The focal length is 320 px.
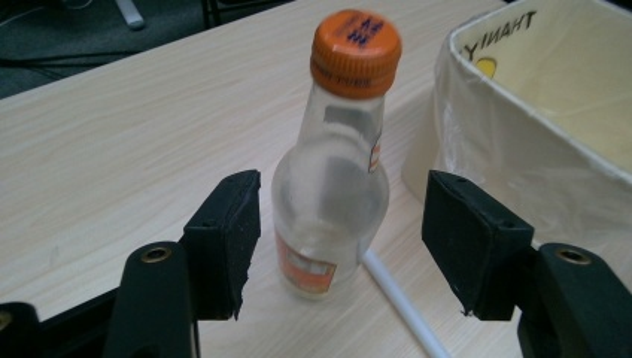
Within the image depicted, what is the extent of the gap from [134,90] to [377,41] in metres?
0.36

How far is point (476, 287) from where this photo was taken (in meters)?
0.08

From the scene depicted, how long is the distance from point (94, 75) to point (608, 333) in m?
0.48

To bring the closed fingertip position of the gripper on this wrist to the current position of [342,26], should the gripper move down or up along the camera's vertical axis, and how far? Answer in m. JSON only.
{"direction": "up", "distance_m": 0.054}

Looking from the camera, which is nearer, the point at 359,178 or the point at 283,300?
the point at 359,178

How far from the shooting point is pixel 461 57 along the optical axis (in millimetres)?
198

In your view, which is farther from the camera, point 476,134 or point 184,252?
point 476,134

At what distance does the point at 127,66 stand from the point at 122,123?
0.322 feet

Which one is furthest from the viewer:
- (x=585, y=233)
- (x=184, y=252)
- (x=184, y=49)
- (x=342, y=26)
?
(x=184, y=49)

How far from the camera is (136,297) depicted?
56 mm

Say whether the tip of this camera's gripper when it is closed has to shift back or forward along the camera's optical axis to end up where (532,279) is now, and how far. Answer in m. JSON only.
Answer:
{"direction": "back", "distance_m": 0.044}

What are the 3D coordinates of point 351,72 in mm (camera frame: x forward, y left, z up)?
(96, -11, 32)

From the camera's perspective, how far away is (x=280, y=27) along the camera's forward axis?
0.46 metres

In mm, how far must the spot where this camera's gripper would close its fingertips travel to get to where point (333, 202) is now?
37

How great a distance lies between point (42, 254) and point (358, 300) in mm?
260

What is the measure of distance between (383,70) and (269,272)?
0.21 meters

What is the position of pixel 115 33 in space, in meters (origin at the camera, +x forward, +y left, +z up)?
(1.458, 0.907, 0.660)

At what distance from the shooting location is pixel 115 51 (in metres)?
1.39

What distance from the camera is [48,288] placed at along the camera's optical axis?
0.812 ft

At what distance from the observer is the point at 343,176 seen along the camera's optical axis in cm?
13.8

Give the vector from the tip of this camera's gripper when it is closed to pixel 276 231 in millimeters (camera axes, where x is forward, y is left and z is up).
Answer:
(76, 33, -25)

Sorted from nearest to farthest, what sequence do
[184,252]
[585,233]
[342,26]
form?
[184,252] < [342,26] < [585,233]

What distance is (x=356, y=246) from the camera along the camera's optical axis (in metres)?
0.17

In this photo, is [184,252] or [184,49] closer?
[184,252]

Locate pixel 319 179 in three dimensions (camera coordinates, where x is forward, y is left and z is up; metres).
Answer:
(0.143, -0.002, -0.001)

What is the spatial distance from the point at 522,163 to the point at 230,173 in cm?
24.0

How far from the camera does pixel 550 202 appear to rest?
0.18m
